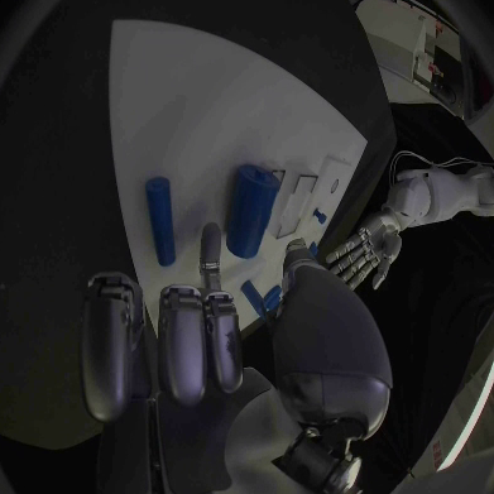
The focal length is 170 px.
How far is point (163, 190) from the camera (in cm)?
8.8
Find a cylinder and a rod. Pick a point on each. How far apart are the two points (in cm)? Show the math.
Cylinder: pixel (250, 210), depth ≈ 12.2 cm
Rod: pixel (159, 219), depth ≈ 9.7 cm
Gap in the image plane ≈ 5.9 cm
Depth gap = 12.2 − 9.7 = 2.5 cm
Straight-line distance = √(gap in the image plane² + depth gap²) = √(5.9² + 2.5²) = 6.4 cm
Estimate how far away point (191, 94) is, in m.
0.073
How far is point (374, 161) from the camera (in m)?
0.344
